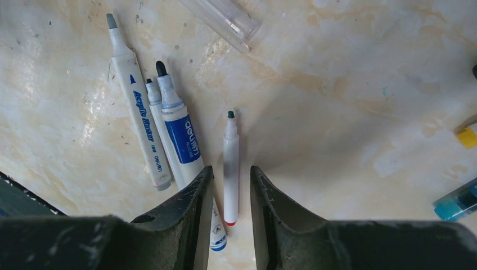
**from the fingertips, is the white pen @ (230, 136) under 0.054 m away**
Yes.

